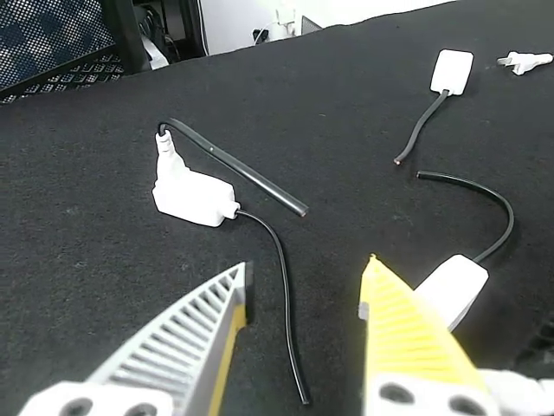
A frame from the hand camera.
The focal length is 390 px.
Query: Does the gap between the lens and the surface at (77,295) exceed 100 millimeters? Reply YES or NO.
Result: YES
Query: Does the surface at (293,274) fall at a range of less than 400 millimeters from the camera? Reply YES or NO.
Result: YES
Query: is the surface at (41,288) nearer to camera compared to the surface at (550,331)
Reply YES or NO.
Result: NO
